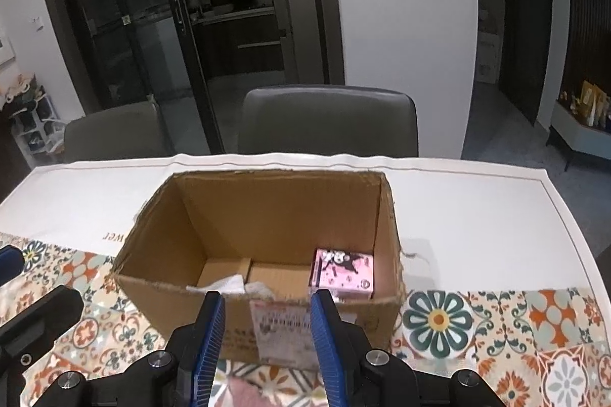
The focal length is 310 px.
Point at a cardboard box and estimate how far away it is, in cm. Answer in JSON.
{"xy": [204, 228], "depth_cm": 38.3}
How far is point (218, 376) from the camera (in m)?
0.308
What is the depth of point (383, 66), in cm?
113.2
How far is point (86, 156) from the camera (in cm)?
77.3
